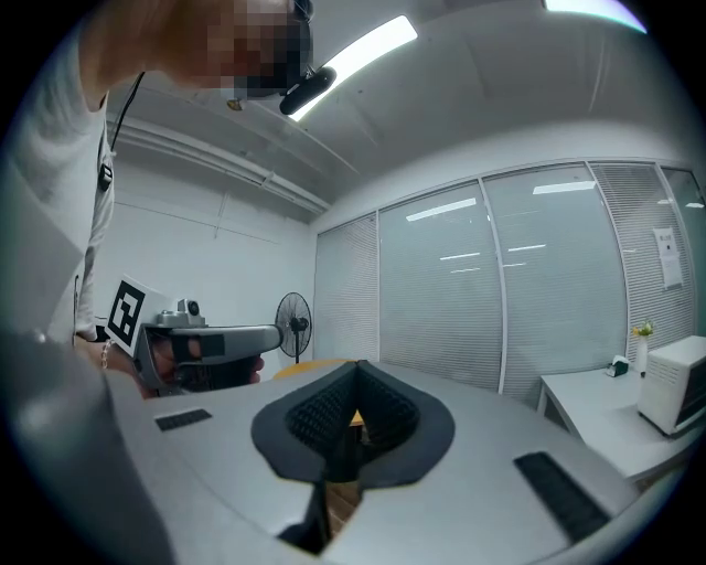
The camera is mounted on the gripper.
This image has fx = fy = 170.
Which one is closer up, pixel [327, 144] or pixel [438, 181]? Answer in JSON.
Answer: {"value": "pixel [438, 181]"}
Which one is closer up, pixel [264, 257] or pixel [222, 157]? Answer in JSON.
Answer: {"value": "pixel [222, 157]"}
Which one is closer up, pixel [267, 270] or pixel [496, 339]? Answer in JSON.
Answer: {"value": "pixel [496, 339]"}
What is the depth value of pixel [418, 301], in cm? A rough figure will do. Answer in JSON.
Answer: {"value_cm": 140}
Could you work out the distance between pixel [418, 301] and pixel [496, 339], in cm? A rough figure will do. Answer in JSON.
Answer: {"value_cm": 69}
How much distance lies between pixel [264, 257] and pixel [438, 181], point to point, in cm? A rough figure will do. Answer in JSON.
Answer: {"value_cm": 214}
